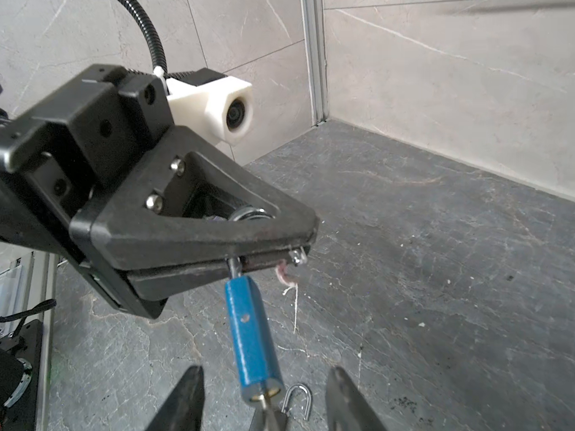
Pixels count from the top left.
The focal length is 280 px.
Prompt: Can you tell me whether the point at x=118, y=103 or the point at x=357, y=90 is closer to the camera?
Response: point at x=118, y=103

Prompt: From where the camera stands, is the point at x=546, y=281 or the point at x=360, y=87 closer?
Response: point at x=546, y=281

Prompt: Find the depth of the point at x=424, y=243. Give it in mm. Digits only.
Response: 412

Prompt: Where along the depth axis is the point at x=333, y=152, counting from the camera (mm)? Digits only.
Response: 638

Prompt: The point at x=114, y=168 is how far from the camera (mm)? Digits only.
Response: 109

